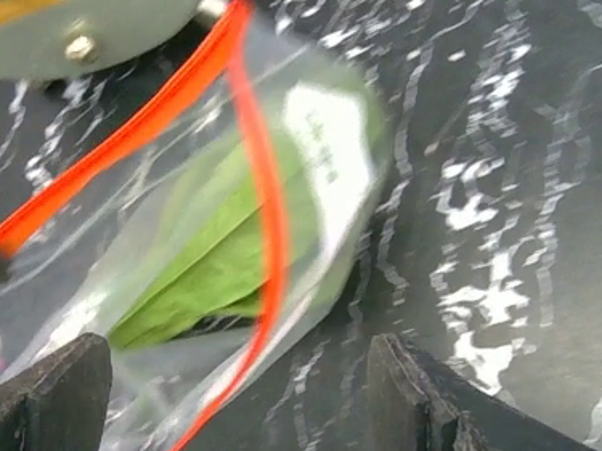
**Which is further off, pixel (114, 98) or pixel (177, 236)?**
pixel (114, 98)

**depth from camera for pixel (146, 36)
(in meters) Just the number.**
0.471

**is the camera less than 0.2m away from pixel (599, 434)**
no

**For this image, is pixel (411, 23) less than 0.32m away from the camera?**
no

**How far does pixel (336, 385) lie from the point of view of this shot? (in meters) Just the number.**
0.400

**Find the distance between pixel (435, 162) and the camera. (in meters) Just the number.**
0.418

